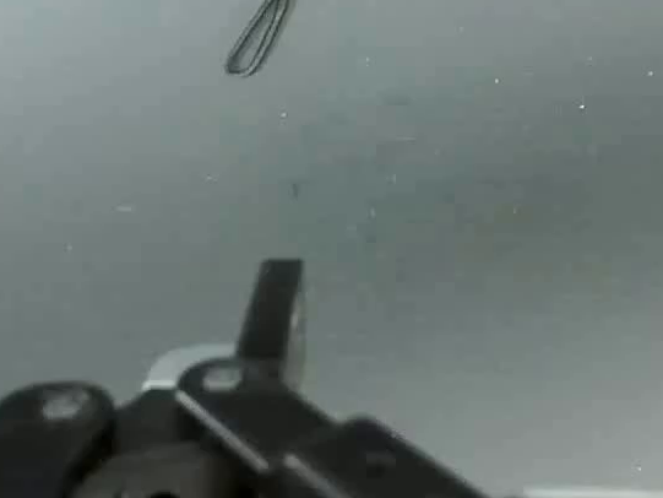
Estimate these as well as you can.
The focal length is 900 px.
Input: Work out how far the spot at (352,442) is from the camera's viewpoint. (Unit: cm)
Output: 9.7
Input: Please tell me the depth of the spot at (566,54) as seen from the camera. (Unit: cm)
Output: 54.1
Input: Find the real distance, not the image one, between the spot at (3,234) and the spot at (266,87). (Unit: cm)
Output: 21.6
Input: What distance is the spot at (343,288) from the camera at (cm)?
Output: 63.1
